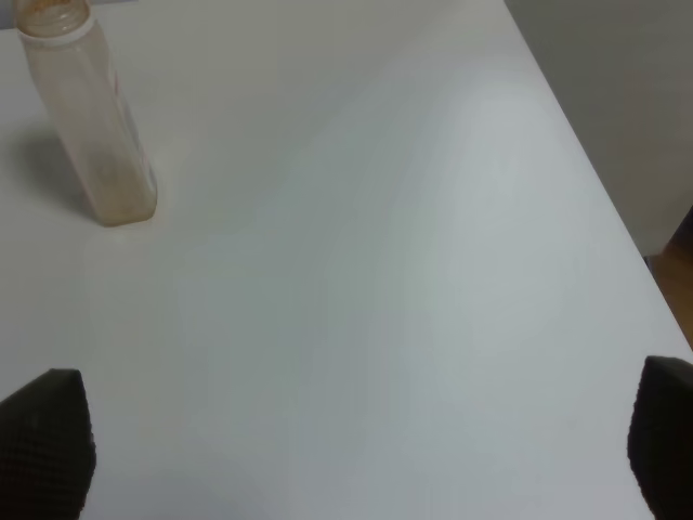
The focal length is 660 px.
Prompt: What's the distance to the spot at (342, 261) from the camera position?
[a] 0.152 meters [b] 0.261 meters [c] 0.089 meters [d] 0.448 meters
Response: d

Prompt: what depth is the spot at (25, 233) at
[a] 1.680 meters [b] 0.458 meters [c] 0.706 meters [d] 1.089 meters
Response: b

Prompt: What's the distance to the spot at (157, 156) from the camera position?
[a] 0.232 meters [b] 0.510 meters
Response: b

